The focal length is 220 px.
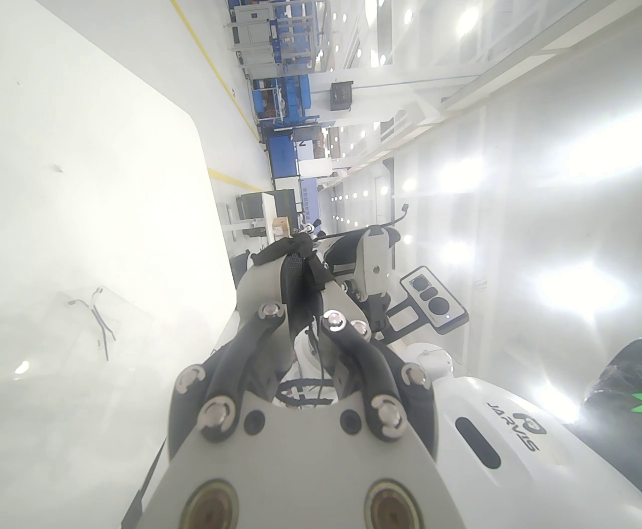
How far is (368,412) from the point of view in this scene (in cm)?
6.2

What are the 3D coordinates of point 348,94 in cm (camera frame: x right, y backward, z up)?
(88.9, -497.1, 374.0)

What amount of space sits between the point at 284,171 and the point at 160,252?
6123mm

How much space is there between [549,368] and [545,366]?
0.152 ft

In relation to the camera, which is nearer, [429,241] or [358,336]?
[358,336]

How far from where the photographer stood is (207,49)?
268.3 centimetres

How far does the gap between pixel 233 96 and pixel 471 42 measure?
4.229 m

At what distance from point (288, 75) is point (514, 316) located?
20.309 feet

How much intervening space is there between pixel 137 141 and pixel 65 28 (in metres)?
0.138

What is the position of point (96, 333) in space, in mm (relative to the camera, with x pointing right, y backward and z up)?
(-266, -280, -89)

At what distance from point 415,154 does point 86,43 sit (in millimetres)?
6569

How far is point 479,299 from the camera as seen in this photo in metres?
4.294

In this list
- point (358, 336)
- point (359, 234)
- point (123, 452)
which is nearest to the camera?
point (358, 336)

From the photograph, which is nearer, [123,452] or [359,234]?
[359,234]

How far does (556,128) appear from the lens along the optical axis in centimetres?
311.7

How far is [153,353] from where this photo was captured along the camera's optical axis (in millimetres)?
376

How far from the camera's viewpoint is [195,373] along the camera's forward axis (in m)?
0.078

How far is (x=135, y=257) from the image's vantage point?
0.358 meters

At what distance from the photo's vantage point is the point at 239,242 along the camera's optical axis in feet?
9.487

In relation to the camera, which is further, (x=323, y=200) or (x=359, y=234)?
(x=323, y=200)

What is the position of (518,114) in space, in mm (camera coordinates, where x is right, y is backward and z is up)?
(3329, -3548, 2344)

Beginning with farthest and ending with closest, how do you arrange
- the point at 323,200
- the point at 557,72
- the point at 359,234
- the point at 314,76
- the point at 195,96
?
the point at 323,200, the point at 314,76, the point at 557,72, the point at 195,96, the point at 359,234

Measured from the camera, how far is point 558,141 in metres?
3.100
